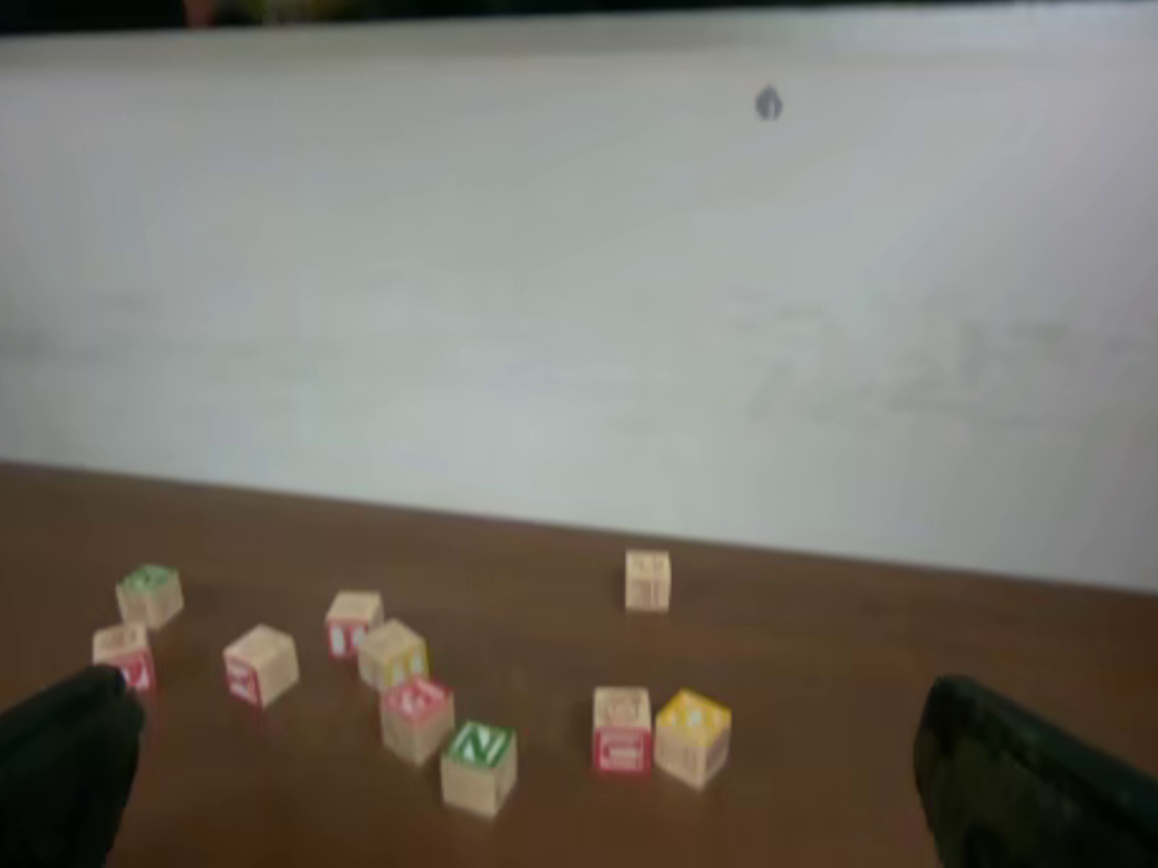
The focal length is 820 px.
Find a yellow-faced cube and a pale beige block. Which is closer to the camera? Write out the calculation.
Yellow-faced cube: at (695, 720), depth ≈ 43.4 cm
Pale beige block: at (644, 563), depth ≈ 57.7 cm
Depths: 43.4 < 57.7
Closer: yellow-faced cube
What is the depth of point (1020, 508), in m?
0.60
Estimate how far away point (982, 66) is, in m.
0.51
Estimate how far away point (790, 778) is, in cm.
43.3
